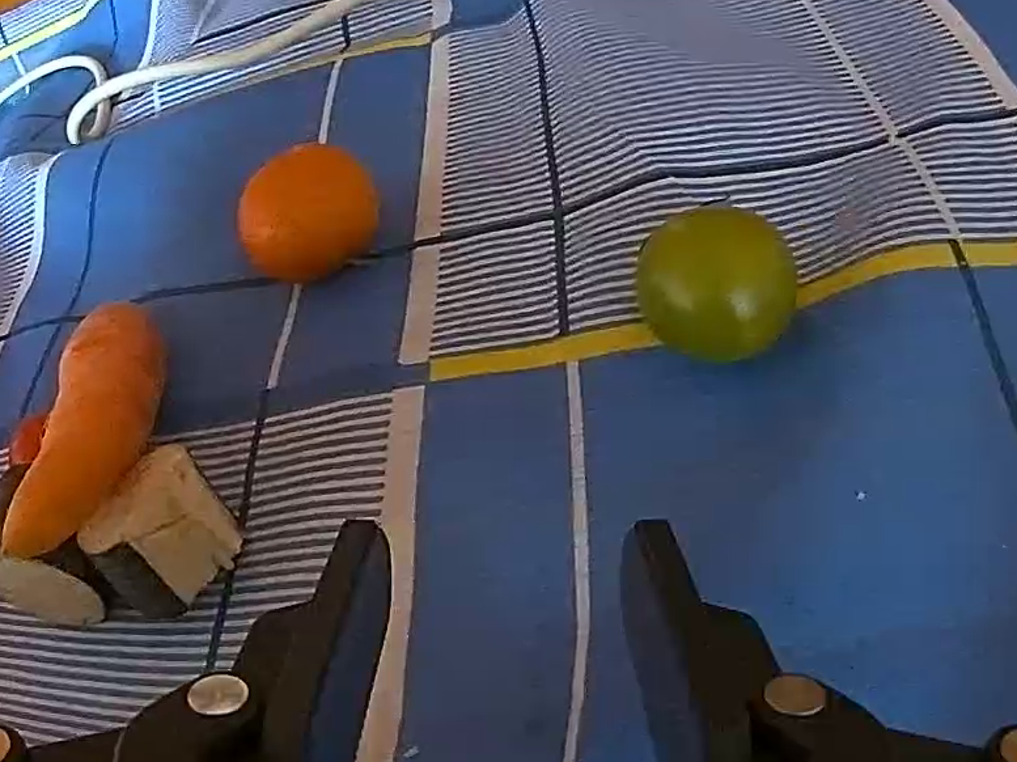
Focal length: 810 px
width of the green fruit in scene = 1.3 inches
the carrot at (110, 379) → the green fruit at (713, 271) length = 5.4 inches
range to the carrot at (110, 379) = 6.8 inches
